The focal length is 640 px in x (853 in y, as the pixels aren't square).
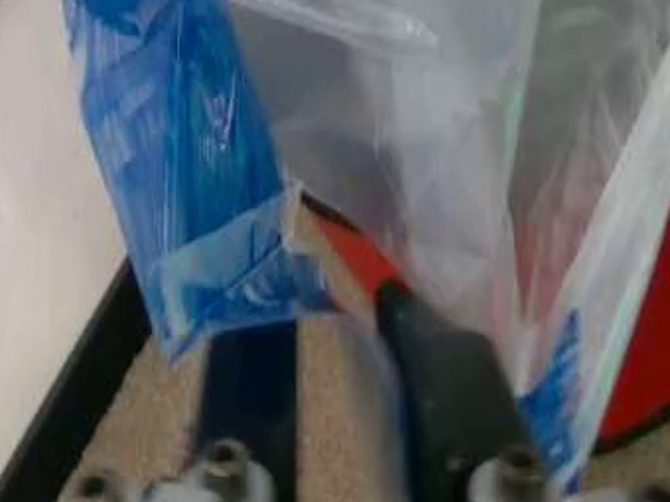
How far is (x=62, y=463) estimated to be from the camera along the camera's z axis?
0.49 m

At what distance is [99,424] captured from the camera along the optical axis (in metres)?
0.51

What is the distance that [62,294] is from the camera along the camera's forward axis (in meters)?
0.47

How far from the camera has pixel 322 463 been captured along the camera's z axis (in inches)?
15.65

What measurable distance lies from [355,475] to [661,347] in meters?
0.18

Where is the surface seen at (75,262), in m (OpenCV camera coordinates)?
(-0.199, 0.007, 0.479)

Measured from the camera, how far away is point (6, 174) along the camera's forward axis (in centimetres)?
43.2

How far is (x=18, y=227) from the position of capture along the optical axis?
443 millimetres

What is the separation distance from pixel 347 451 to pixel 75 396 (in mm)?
234

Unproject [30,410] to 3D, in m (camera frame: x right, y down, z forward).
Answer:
(-0.235, 0.092, 0.470)

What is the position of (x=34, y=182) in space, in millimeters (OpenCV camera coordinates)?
(-215, -37, 447)

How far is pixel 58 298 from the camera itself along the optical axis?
1.551 feet

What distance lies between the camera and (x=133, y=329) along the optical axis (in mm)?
517

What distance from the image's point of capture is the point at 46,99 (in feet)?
1.46
